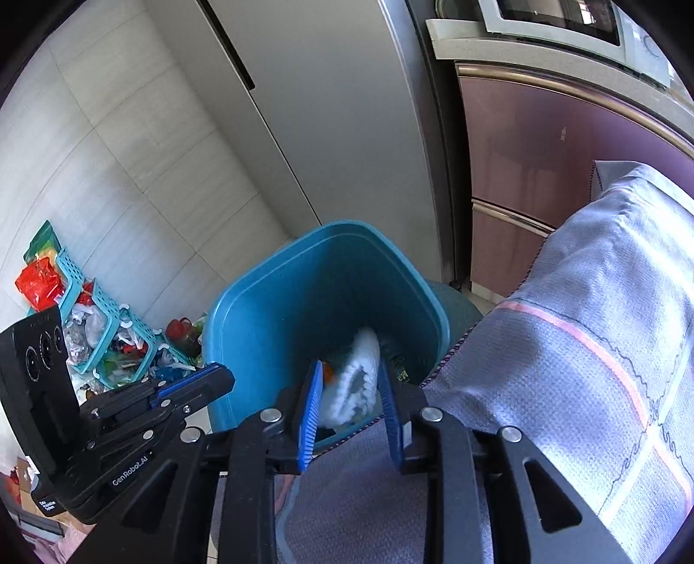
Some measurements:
the point at (x=201, y=437) z-depth:
6.4cm
the point at (x=555, y=313) z-depth:
9.3cm
the point at (x=474, y=427) z-depth:
8.1cm
the point at (x=256, y=96) z-depth:
56.1cm
the point at (x=433, y=301) z-depth:
17.2cm
